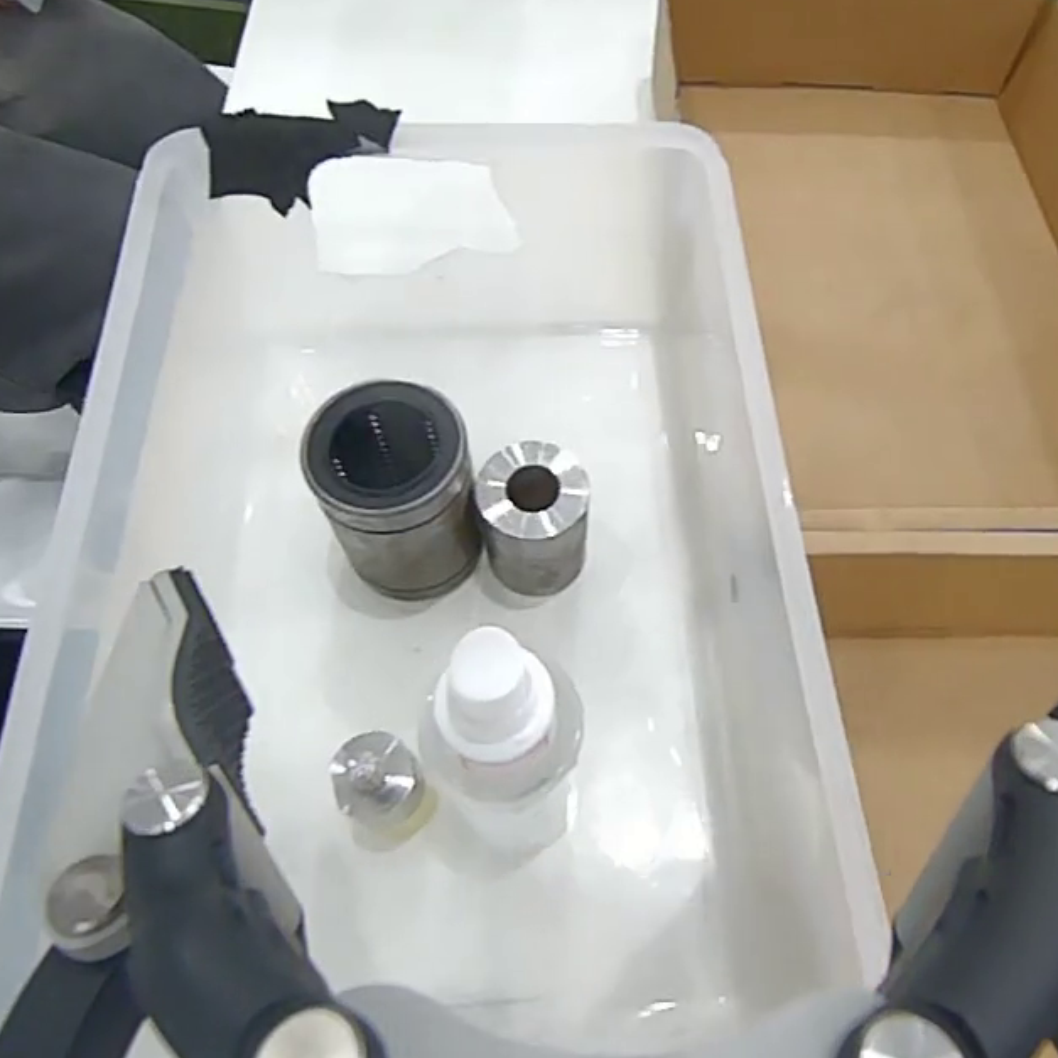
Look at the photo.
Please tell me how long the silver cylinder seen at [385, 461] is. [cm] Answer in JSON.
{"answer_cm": 7.8}

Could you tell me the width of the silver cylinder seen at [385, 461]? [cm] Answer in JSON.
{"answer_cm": 4.6}

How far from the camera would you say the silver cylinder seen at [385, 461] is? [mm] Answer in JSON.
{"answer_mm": 284}

